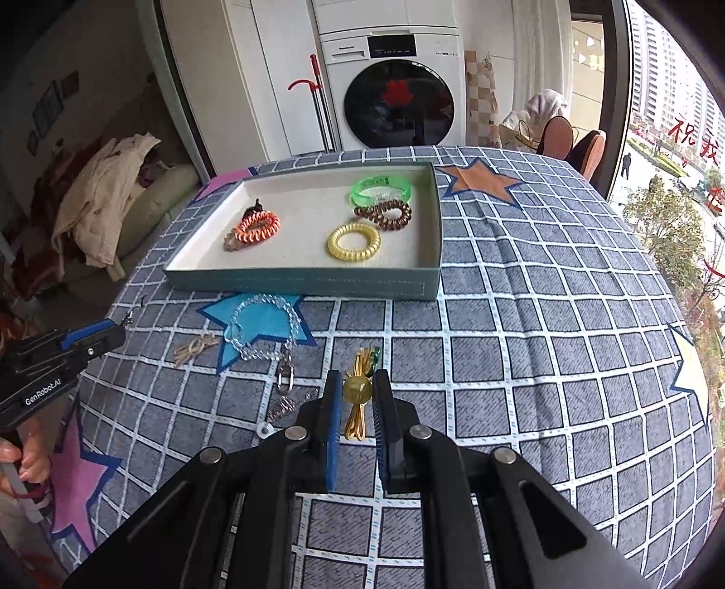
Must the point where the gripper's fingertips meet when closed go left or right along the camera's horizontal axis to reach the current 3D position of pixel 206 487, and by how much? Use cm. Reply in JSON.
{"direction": "left", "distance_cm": 3.7}

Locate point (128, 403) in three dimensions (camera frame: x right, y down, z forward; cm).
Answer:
(-22.3, 9.3, 19.5)

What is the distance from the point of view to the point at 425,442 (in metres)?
0.07

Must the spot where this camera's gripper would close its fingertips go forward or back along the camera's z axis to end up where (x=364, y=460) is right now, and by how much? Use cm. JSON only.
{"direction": "forward", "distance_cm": 2.4}

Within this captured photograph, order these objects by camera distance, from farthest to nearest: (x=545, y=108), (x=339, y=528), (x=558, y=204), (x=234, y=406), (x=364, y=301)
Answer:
(x=545, y=108), (x=558, y=204), (x=364, y=301), (x=234, y=406), (x=339, y=528)

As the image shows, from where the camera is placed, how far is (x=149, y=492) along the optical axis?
13.9cm

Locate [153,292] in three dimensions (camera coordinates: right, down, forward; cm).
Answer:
(-26.8, -2.2, 30.0)

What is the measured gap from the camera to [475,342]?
0.19 meters

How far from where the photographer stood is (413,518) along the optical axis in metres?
0.12

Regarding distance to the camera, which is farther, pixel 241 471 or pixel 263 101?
pixel 263 101

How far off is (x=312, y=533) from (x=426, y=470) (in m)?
0.12

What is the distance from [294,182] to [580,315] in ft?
1.29

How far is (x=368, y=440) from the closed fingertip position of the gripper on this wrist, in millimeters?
56

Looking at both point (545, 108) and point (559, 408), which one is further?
point (545, 108)

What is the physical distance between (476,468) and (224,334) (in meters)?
0.22

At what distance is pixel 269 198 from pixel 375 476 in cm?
38.2

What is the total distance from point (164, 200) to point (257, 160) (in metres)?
0.41

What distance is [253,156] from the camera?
95.2 centimetres

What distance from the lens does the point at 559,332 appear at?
0.18 m

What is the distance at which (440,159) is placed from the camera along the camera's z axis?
396mm

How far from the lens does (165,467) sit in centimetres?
15.6

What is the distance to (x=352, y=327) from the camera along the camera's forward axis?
0.699 ft

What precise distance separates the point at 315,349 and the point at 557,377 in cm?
18.4

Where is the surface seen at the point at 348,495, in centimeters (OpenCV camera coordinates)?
(-0.4, 11.1, 13.9)

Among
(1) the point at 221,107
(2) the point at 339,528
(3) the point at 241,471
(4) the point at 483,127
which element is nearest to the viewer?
(3) the point at 241,471

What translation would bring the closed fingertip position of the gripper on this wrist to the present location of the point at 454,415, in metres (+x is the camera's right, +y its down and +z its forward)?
(0.062, 0.031, 0.032)

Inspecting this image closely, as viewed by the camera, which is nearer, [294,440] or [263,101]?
[294,440]
